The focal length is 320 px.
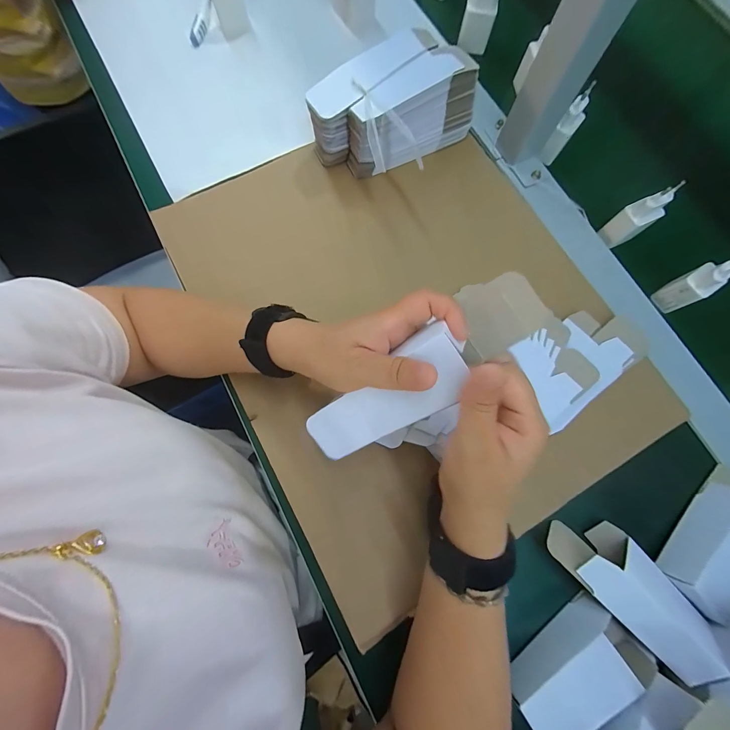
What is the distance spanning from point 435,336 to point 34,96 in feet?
2.997

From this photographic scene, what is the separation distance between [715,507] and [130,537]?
18.56 inches

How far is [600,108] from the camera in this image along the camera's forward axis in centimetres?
58.3

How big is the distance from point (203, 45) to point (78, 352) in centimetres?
47.3

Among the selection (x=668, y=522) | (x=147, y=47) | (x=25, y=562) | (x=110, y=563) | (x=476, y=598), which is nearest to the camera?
(x=25, y=562)

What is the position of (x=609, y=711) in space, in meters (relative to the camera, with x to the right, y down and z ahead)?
(0.186, 0.264, 0.243)

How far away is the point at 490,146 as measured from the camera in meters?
0.401

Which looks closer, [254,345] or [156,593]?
[156,593]

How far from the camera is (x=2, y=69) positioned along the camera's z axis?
544mm

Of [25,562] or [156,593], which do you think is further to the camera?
[156,593]

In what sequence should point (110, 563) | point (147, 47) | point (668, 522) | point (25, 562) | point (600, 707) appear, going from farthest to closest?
point (147, 47) → point (668, 522) → point (600, 707) → point (110, 563) → point (25, 562)

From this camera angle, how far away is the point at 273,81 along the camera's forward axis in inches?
17.65

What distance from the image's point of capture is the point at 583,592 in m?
0.292

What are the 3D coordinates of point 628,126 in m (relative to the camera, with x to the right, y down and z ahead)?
(0.475, -0.430, 0.575)

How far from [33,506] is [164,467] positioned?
61mm

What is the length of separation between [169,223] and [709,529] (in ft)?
2.037

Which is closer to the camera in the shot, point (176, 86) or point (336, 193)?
point (336, 193)

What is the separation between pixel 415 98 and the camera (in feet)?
1.046

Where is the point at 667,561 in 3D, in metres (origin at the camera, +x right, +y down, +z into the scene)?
(0.270, 0.175, 0.284)

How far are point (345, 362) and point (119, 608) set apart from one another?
16.3 centimetres

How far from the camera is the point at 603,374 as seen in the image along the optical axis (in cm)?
31.9

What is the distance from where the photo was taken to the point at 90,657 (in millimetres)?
130

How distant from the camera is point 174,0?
0.443m
